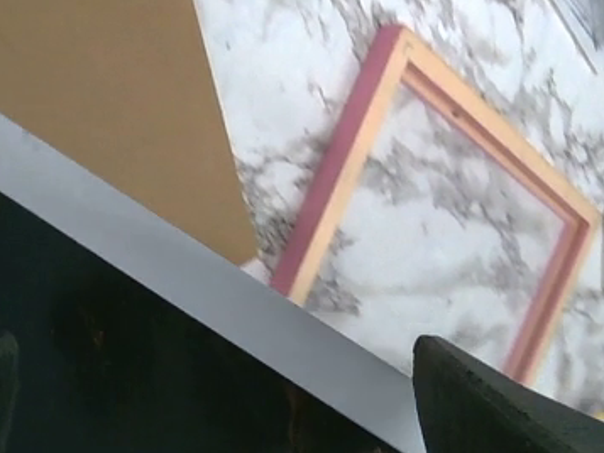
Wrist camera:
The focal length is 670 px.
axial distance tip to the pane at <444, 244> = 259 mm
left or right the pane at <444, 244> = right
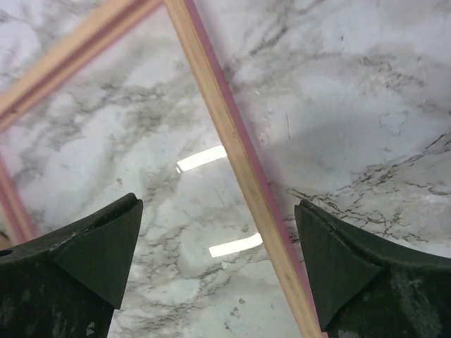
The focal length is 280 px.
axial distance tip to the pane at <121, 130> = 121 mm
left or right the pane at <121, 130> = left
